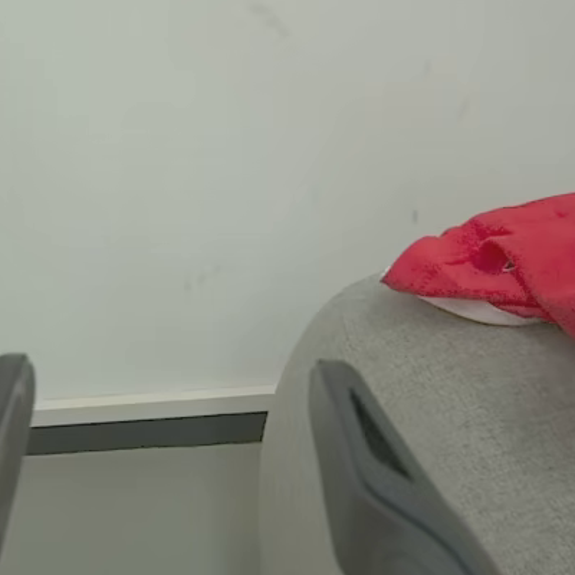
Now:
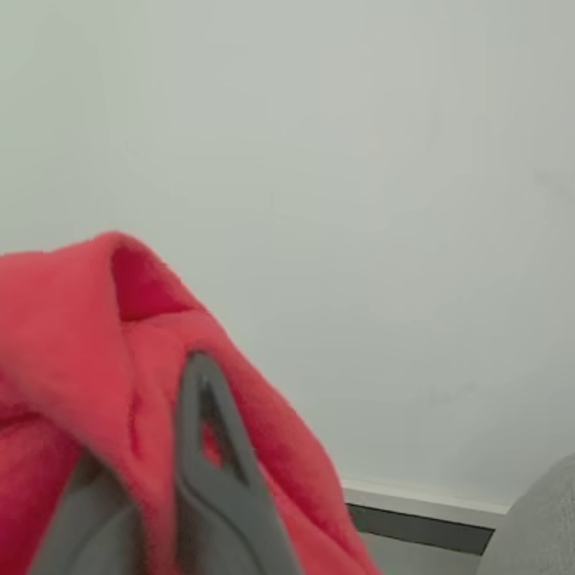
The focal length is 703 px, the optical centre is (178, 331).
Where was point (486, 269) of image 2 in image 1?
[215, 124]
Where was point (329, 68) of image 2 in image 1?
out of view
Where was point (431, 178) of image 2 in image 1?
[137, 22]
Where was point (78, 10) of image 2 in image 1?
out of view
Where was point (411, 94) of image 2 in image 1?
out of view
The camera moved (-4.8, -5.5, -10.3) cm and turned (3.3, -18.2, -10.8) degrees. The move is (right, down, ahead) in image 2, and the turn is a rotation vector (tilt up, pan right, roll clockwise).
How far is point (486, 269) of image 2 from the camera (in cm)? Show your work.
Same point in image 1: (215, 124)
Lens distortion: small
With the camera's turn undone = (215, 124) rotated by (-3.3, 18.2, 10.8) degrees = (485, 186)
Disparity in y = 186 − 269 = -83 px
Pixels from centre = 186 − 331 = -145 px
Depth = (focal length × move down − pixels from centre × move ahead) ÷ disparity = (703 × (-5.5) − (-145) × (-10.3)) ÷ (-83) = (-3866.5 − 1493.5) ÷ (-83) = -5360 ÷ (-83) = 64.6 cm
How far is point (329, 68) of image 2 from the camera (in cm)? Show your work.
Same point in image 1: out of view, so can't triangulate
Estimated depth ≈ 62.1 cm
